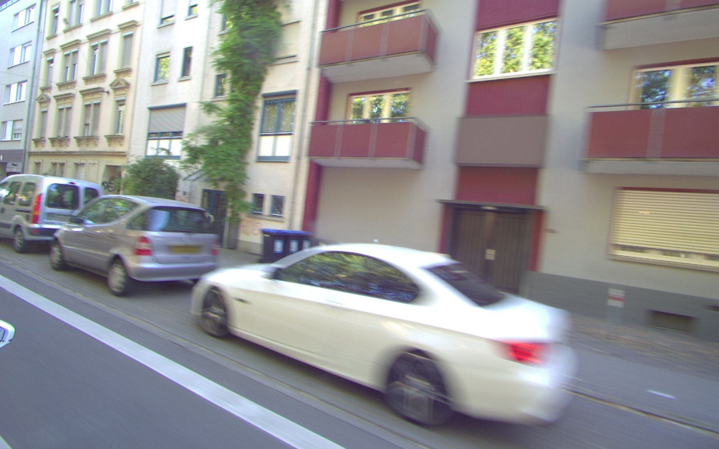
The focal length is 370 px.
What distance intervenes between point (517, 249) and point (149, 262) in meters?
8.45

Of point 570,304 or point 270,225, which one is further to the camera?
point 270,225

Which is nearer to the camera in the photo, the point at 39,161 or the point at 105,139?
the point at 105,139

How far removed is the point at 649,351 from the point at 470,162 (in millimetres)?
6903

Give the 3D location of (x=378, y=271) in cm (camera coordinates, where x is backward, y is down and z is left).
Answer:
(-362, 35, -17)

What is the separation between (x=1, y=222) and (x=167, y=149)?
29.7ft

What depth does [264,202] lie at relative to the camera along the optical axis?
15623 mm

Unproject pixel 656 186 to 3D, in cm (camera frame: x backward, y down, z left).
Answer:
(-813, -102, -650)

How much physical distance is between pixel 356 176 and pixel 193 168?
25.9ft

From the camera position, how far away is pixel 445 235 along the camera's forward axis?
10.5 m

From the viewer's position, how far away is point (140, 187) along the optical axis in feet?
45.4

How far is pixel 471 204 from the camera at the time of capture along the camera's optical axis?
964 centimetres

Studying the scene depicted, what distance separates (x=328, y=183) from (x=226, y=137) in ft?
13.9

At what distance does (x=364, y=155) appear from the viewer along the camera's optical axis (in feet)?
35.3

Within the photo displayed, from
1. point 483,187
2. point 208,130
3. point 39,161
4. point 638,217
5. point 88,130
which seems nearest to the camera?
point 638,217

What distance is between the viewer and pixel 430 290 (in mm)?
3324

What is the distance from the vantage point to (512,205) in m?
9.16

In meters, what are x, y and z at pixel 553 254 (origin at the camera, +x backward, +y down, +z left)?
(-9.10, 0.49, -4.73)

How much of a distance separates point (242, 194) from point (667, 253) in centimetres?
1287

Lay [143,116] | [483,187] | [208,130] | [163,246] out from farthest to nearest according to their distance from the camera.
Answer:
1. [143,116]
2. [208,130]
3. [483,187]
4. [163,246]

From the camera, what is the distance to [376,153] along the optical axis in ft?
34.5

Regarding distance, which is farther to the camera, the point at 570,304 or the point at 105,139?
the point at 105,139

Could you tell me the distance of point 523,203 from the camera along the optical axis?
975 centimetres
